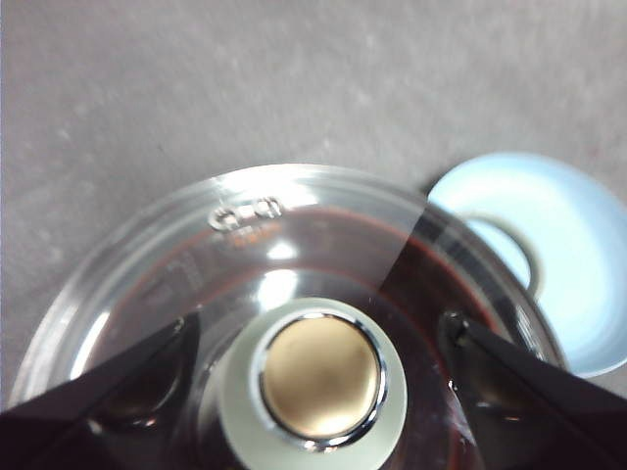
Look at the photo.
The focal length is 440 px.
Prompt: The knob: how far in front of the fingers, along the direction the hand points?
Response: 9 mm

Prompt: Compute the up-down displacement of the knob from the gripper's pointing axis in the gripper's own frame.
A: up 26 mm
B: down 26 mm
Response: B

